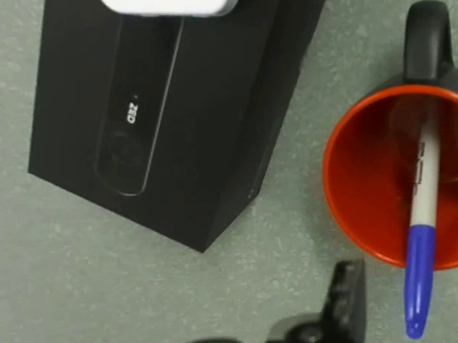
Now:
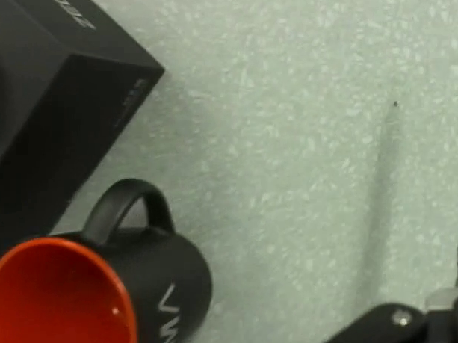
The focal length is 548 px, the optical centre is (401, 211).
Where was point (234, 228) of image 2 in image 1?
out of view
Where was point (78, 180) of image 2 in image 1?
[306, 42]
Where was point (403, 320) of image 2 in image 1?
on the gripper
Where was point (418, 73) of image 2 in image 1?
out of view
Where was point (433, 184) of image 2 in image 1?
out of view
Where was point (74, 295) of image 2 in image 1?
[367, 161]
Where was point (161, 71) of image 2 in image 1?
out of view
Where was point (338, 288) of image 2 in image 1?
out of view
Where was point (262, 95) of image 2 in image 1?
out of view
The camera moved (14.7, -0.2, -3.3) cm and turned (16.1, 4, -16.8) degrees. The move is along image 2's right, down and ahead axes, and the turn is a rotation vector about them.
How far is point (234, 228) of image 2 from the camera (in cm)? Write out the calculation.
Match in image 1: out of view, so can't triangulate
Depth by eye ≈ 33.7 cm
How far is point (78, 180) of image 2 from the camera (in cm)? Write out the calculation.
Match in image 1: (306, 42)
Lens distortion: small
With the camera's turn undone = (306, 42) rotated by (-16.1, -4, 16.8) degrees = (301, 173)
Shift in x = 301 - 78 = 223 px
Pixels from centre = 301 - 401 = -100 px
Depth = (focal length × move right - pixels from centre × move ahead) / shift = (548 × 14.7 - (-100) × (-3.3)) / 223 = (8055.6 - 330) / 223 = 7725.6 / 223 = 34.6 cm
